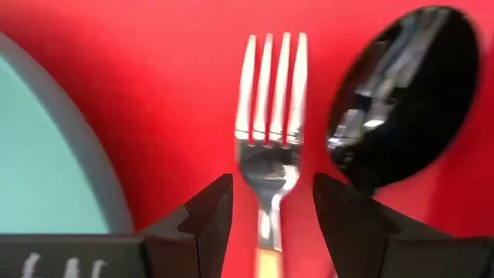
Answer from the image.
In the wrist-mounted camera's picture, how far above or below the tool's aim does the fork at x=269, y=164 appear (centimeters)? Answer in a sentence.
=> Move 0.9 cm up.
